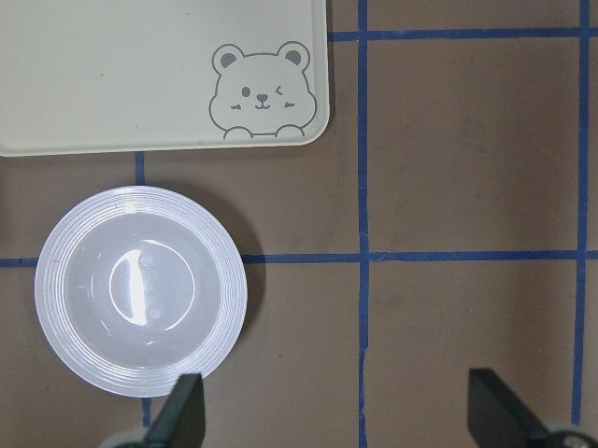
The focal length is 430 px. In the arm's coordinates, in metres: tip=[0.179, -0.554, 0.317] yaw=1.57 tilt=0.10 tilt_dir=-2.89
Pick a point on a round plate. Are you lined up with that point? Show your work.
Round plate: pixel (142, 285)
Where the gripper would land: (321, 278)
Offset right in the image ~ -0.195 m
Offset up in the image ~ -0.003 m
Image right, in the arm's axes = (cos(yaw), sin(yaw)) = (cos(1.57), sin(1.57)) = (0.001, 1.000)
Image up, in the arm's axes = (-sin(yaw), cos(yaw)) = (-1.000, 0.001)
Move = offset right * image right + offset up * image up = -0.195 * (0.001, 1.000) + (-0.003) * (-1.000, 0.001) = (0.003, -0.195) m
New position = tip + move = (0.179, -0.554) + (0.003, -0.195) = (0.182, -0.749) m
Distance to move = sqrt(0.003**2 + (-0.195)**2) = 0.195 m
Lined up (within 0.02 m)? 0.195 >= 0.02, so no
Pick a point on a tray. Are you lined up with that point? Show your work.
Tray: pixel (113, 75)
Where the gripper would land: (321, 278)
Offset right in the image ~ -0.219 m
Offset up in the image ~ 0.224 m
Image right, in the arm's axes = (cos(yaw), sin(yaw)) = (cos(1.57), sin(1.57)) = (0.001, 1.000)
Image up, in the arm's axes = (-sin(yaw), cos(yaw)) = (-1.000, 0.001)
Move = offset right * image right + offset up * image up = -0.219 * (0.001, 1.000) + 0.224 * (-1.000, 0.001) = (-0.224, -0.219) m
New position = tip + move = (0.179, -0.554) + (-0.224, -0.219) = (-0.045, -0.773) m
Distance to move = sqrt((-0.224)**2 + (-0.219)**2) = 0.313 m
Lined up (within 0.02 m)? 0.313 >= 0.02, so no
